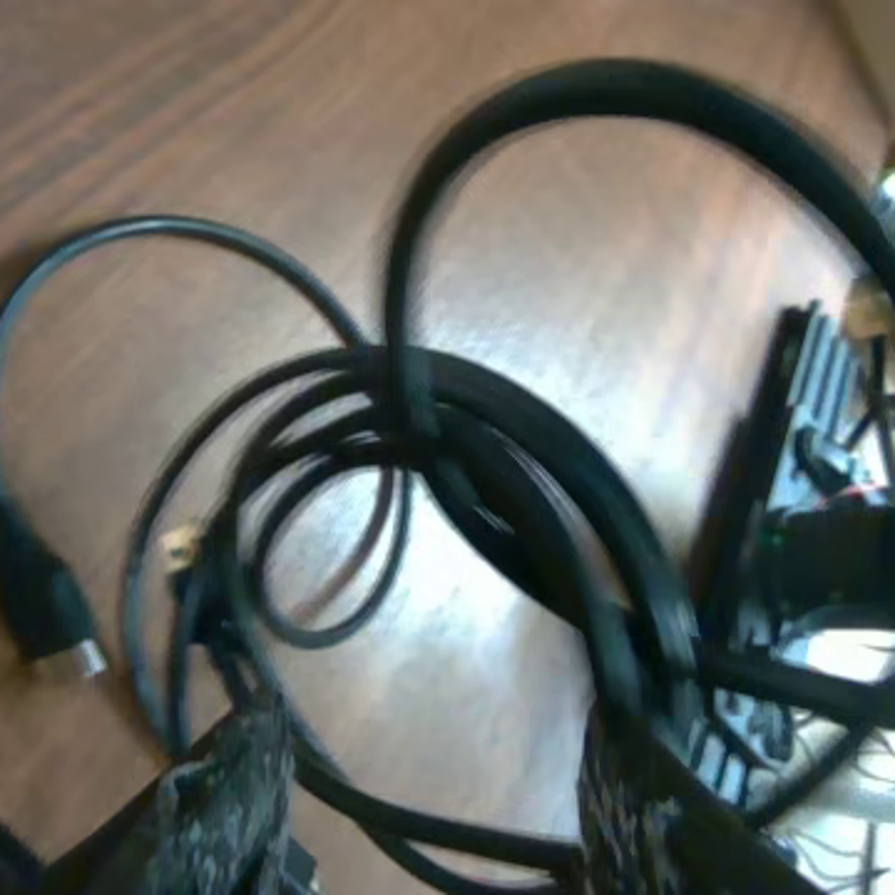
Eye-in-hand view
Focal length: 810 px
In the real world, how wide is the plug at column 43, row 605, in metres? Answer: I'd say 0.019 metres.
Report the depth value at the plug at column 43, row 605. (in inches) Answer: The camera is 8.5 inches from the plug at column 43, row 605.
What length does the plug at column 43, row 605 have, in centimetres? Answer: 4.4 centimetres, roughly.
